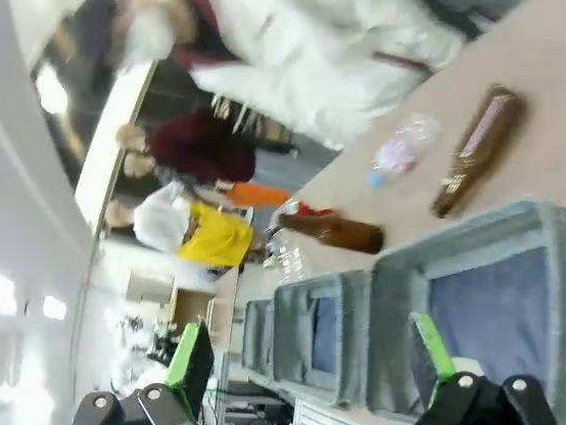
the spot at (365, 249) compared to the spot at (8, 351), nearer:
The spot at (365, 249).
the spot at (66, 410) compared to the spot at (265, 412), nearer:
The spot at (265, 412).
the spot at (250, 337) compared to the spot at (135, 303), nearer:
The spot at (250, 337).
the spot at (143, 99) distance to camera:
6.34 metres.
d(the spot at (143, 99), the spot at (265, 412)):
5.81 metres.
